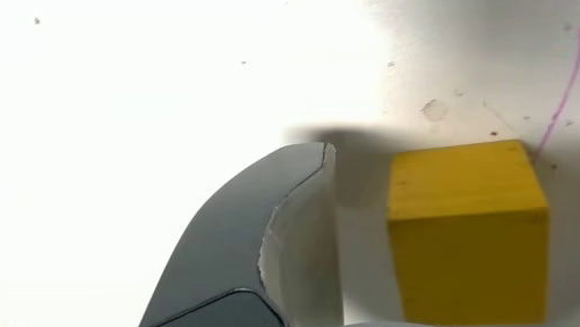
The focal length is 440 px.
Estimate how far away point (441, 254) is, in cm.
11.6
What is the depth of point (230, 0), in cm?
13.2
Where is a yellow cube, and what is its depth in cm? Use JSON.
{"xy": [468, 228], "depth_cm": 11.2}
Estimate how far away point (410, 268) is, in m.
0.119
